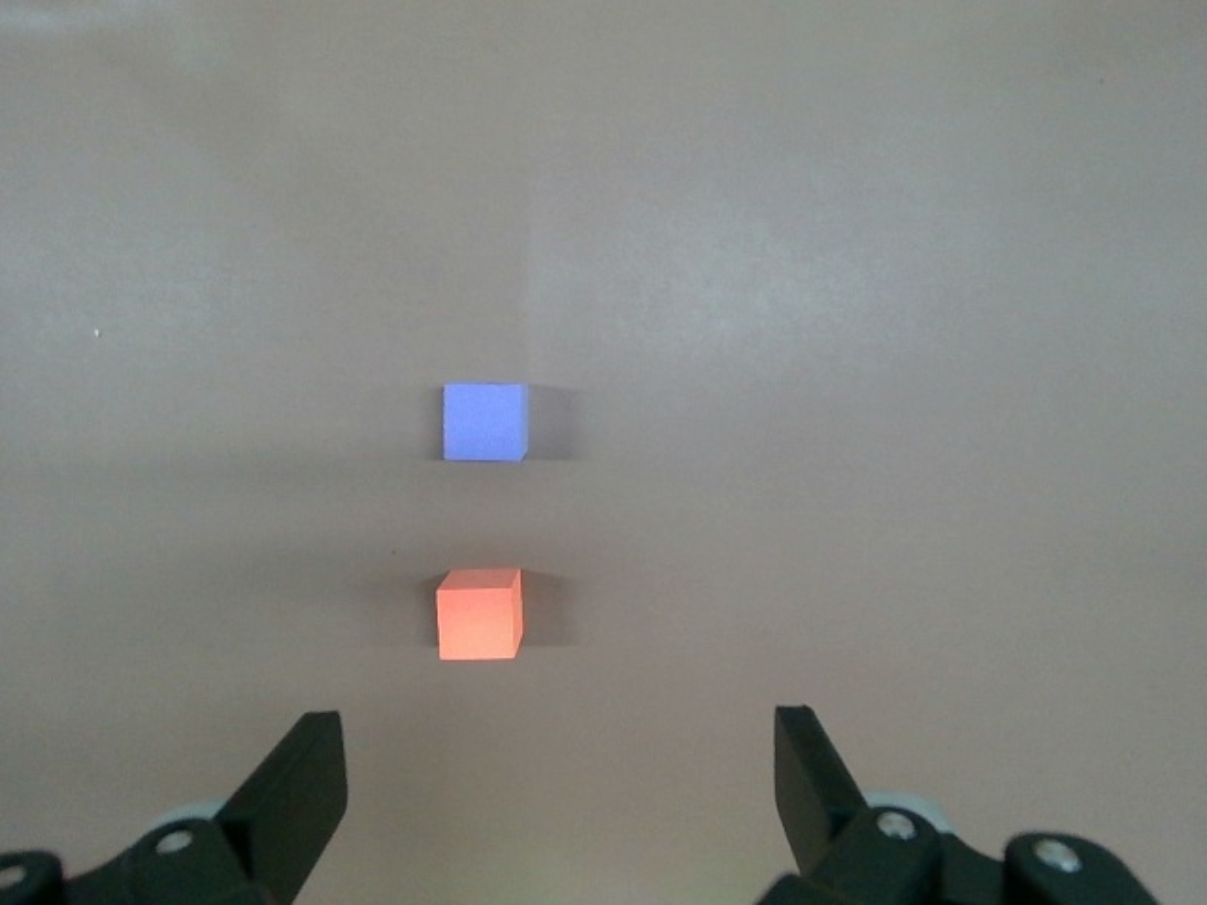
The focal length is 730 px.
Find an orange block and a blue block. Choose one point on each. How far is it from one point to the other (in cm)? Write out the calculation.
Orange block: pixel (479, 604), depth ≈ 59.4 cm
Blue block: pixel (483, 413), depth ≈ 56.8 cm
Gap across the image ≈ 15.4 cm
Depth gap = 59.4 - 56.8 = 2.6 cm
Straight-line distance = √(gap across the image² + depth gap²) = √(15.4² + 2.6²) = 15.6 cm
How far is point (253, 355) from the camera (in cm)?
62.7
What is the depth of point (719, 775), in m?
0.680
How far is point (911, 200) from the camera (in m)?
0.602
